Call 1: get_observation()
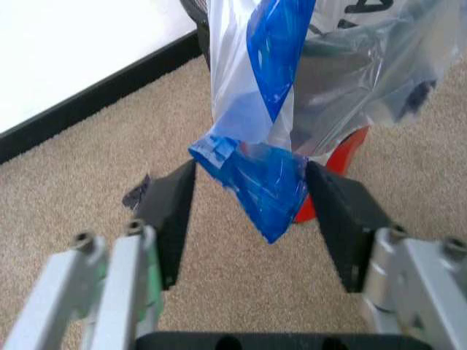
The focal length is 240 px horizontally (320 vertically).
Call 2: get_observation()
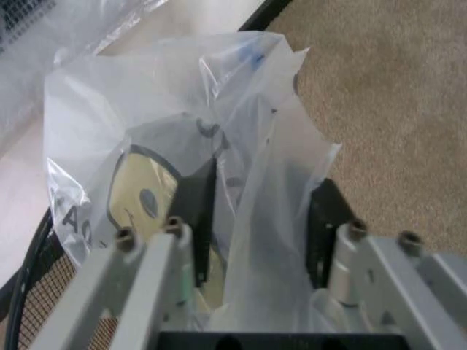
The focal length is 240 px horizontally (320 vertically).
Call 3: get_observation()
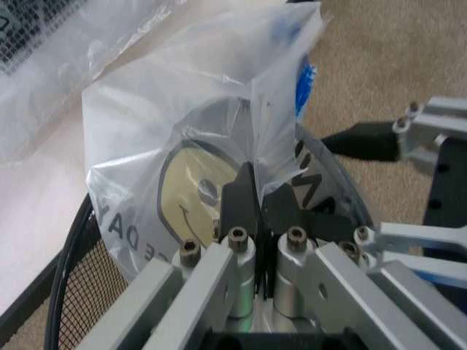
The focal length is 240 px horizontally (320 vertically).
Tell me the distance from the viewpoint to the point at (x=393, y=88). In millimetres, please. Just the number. 449
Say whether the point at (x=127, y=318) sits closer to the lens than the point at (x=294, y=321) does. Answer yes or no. yes
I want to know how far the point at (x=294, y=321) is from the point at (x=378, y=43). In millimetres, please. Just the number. 532
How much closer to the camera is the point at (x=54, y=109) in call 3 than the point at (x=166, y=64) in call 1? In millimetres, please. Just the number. 299
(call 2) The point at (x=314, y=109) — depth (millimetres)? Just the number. 479
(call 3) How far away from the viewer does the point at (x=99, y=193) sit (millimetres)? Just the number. 178
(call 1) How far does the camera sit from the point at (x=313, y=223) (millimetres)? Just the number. 381
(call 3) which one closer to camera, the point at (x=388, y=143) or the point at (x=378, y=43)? point at (x=388, y=143)
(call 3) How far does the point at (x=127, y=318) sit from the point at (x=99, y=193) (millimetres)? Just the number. 137
